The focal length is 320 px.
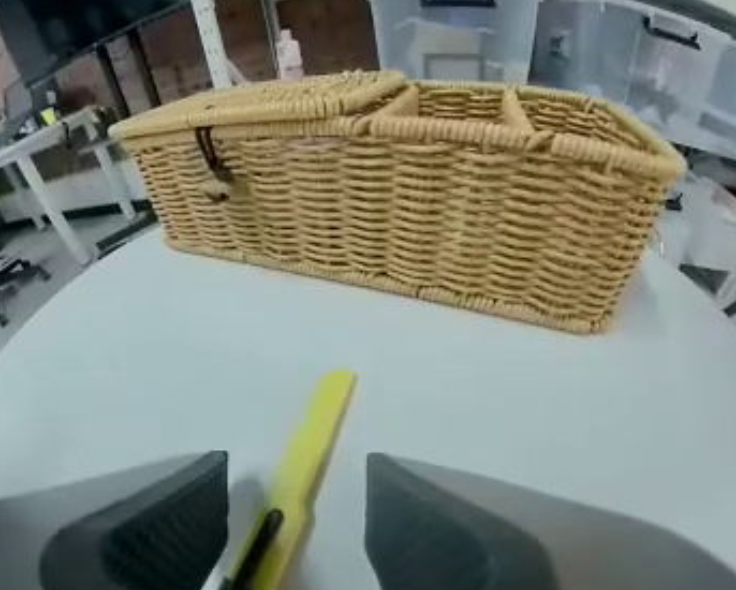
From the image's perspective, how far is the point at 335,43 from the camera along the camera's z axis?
1.216 metres

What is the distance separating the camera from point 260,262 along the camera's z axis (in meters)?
0.200

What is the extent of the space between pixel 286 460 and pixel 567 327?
0.145 m

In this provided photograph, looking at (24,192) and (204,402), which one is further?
(24,192)

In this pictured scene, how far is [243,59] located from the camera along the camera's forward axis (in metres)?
1.267

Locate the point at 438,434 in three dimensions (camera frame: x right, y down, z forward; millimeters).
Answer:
(28, 53, 121)

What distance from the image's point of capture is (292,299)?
178 mm

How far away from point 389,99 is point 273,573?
0.231 m

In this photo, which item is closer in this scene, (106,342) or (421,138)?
(421,138)

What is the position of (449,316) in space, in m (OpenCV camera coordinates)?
(0.042, 0.011, 0.168)

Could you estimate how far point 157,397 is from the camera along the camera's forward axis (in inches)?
5.00

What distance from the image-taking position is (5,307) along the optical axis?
1.141 meters

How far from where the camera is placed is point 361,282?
0.183 meters

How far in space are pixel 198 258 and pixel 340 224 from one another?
0.389 feet

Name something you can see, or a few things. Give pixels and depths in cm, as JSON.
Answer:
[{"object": "utility knife", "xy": [290, 494], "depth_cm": 9.7}, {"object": "wicker basket", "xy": [408, 192], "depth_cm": 14.2}]

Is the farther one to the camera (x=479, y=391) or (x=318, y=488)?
(x=479, y=391)

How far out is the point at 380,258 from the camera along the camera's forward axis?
0.172m

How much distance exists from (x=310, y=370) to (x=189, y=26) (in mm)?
1833
